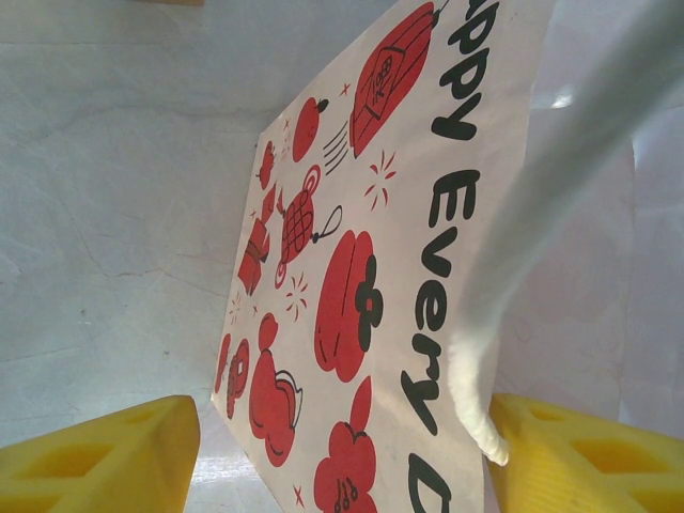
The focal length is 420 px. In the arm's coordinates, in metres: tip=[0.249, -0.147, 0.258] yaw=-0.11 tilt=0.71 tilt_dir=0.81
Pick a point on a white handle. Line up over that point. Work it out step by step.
White handle: at (481, 363)
Where the gripper would land: (186, 333)
Error right in the image ≈ 0.023 m
Error up in the image ≈ 0.013 m, ignoring height (the point only appears below the landing spot because of the viewpoint)
Image right, in the arm's axes = (cos(yaw), sin(yaw)) = (cos(-0.11), sin(-0.11)) = (0.994, -0.110)
Image up, in the arm's axes = (-sin(yaw), cos(yaw)) = (0.110, 0.994)
Move = error right × image right + error up × image up = 0.023 × (0.994, -0.110) + 0.013 × (0.110, 0.994) = (0.024, 0.010) m
Goal = tip + move = (0.249, -0.147) + (0.024, 0.010) = (0.273, -0.137) m
Length of the move = √(0.024² + 0.010²) = 0.026 m
Lined up before moving (within 0.02 m)? 0.026 ≥ 0.02, so no
